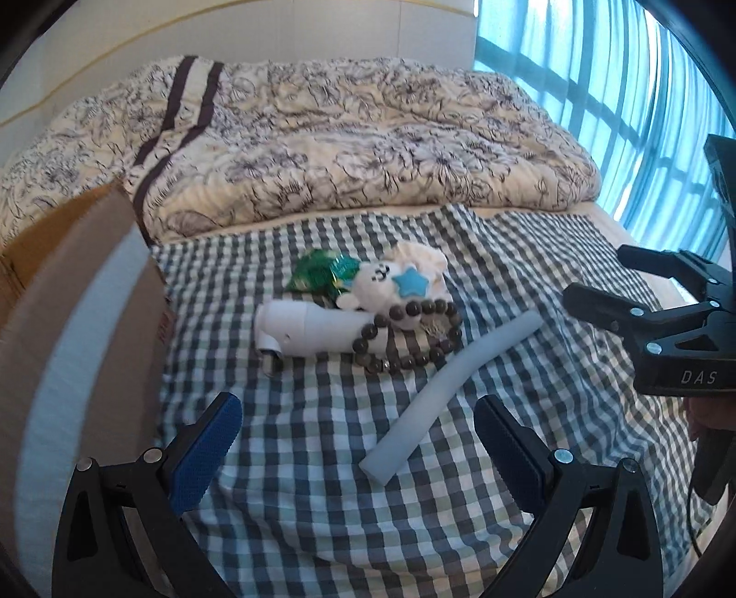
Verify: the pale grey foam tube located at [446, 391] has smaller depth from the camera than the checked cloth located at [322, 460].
No
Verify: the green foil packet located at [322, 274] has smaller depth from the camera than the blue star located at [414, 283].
No
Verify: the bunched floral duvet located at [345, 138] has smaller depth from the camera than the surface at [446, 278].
No
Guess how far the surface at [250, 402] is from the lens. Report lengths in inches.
I'd say 7.3 in.
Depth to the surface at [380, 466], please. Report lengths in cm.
The camera is 15.6 cm from the surface at [380, 466].
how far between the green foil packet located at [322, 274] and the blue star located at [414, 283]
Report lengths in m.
Best guess: 0.084 m.
